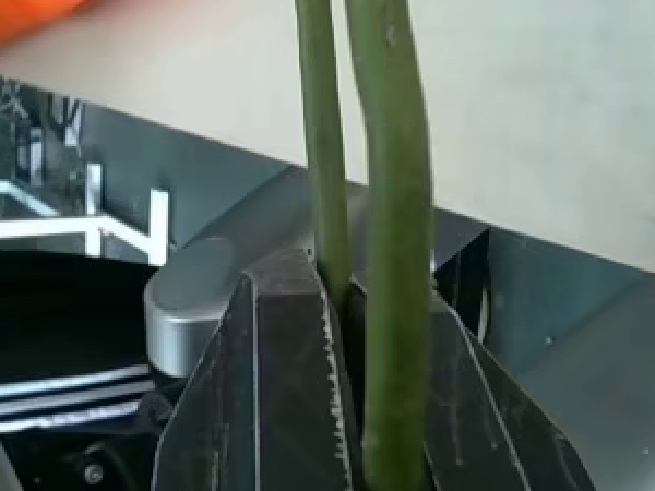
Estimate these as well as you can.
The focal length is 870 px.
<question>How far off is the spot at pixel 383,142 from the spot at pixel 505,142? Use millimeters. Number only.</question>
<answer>88</answer>
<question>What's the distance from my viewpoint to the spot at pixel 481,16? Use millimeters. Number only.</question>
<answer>152</answer>
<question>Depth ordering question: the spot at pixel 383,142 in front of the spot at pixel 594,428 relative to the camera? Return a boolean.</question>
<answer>True</answer>
